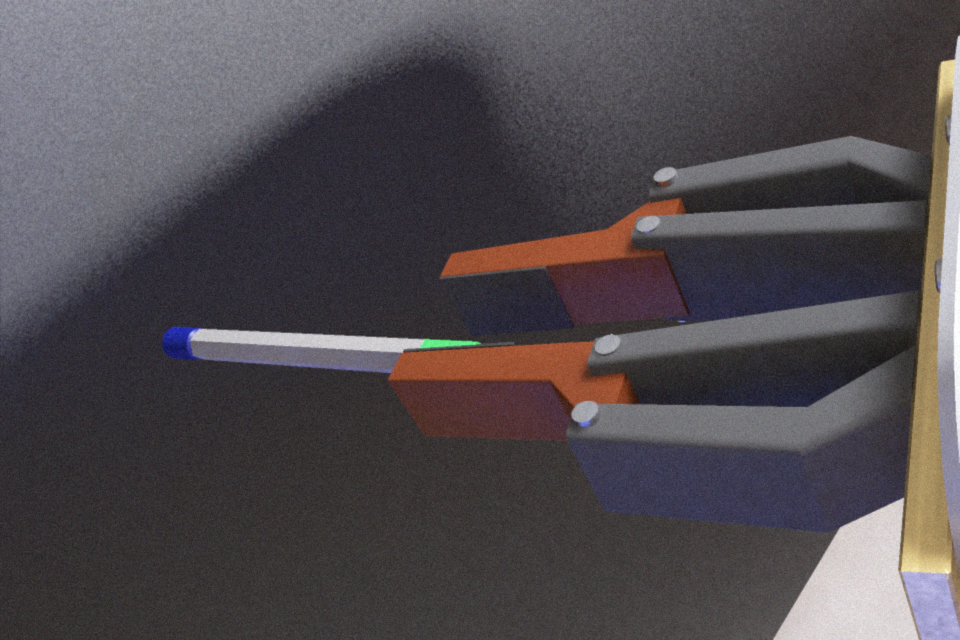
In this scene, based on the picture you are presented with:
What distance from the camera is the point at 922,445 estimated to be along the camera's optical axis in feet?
0.47

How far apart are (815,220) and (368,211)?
18.3 cm

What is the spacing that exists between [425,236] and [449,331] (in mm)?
57

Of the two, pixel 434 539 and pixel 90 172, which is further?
pixel 434 539

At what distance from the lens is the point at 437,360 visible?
20.3 centimetres

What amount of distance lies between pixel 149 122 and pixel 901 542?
0.20 metres

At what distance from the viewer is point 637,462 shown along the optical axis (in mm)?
168

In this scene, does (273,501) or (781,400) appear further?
(273,501)

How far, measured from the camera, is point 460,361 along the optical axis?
0.654 ft

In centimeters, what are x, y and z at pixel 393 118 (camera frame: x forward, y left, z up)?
(32.2, 2.6, 6.1)

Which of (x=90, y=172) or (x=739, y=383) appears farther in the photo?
(x=90, y=172)

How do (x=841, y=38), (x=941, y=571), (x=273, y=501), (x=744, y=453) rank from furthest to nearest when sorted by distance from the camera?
1. (x=841, y=38)
2. (x=273, y=501)
3. (x=744, y=453)
4. (x=941, y=571)

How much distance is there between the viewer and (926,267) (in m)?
0.17

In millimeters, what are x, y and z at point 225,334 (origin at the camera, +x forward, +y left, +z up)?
(252, 60, -3)

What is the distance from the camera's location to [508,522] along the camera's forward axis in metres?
0.56

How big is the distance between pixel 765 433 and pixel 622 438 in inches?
0.88

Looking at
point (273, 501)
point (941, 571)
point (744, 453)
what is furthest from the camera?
point (273, 501)

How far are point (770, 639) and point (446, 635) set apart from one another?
865 millimetres

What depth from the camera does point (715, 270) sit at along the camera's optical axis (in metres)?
0.20

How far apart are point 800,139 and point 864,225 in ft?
1.21

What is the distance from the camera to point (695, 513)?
0.565 ft

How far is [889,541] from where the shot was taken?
176.6 centimetres

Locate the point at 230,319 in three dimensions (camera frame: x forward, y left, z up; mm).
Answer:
(325, 76, 0)
